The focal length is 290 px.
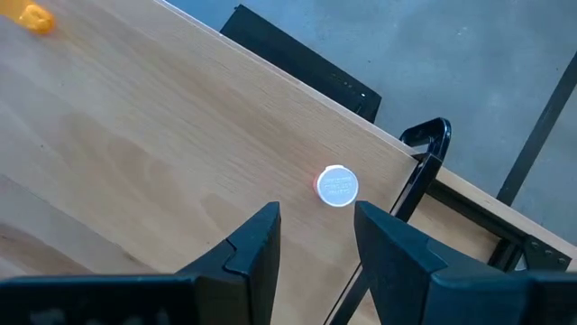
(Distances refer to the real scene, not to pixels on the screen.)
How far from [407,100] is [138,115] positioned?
3.914 ft

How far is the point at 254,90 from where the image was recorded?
254 mm

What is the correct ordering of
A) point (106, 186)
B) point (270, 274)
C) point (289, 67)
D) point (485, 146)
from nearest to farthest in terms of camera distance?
point (270, 274) → point (106, 186) → point (289, 67) → point (485, 146)

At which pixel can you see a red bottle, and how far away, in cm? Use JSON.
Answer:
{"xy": [338, 188], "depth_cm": 18.8}

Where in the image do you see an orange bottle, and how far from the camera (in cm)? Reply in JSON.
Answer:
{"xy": [37, 18], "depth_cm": 24.1}

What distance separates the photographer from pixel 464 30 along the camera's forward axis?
1.281 meters

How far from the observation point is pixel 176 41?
25.4 cm

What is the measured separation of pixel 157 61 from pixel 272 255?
233 mm

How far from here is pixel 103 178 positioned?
24.5cm

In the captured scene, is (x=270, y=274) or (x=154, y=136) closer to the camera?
(x=270, y=274)

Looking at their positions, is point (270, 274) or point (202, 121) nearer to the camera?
point (270, 274)

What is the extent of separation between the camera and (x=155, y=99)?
251mm

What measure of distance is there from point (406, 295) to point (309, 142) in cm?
19.0

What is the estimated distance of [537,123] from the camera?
1.267 m

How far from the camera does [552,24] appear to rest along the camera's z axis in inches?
51.20

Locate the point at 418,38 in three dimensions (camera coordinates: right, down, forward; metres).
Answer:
(0.544, -0.542, 1.267)

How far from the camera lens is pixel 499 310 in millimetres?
43

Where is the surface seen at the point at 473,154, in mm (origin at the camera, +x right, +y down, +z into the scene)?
(768, -34, 1242)

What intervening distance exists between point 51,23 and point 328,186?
0.905 ft
